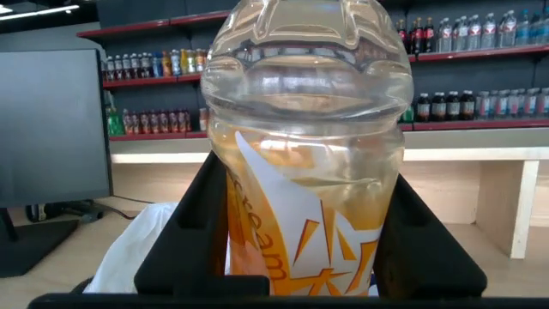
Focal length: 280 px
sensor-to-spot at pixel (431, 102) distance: 1.6 m
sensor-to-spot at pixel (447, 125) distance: 1.5 m
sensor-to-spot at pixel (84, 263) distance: 0.5 m
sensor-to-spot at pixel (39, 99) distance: 0.5 m
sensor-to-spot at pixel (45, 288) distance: 0.4 m
